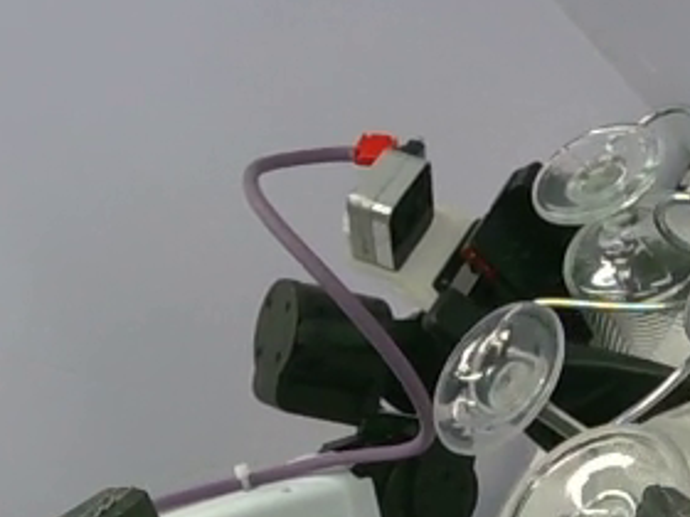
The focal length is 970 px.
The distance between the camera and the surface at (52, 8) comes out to 774 mm.
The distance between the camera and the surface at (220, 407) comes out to 810 mm.
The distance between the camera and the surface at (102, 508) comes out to 133 mm.
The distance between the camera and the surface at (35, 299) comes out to 752 mm.
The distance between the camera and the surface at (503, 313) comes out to 400 mm.
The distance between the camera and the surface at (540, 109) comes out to 971 mm.
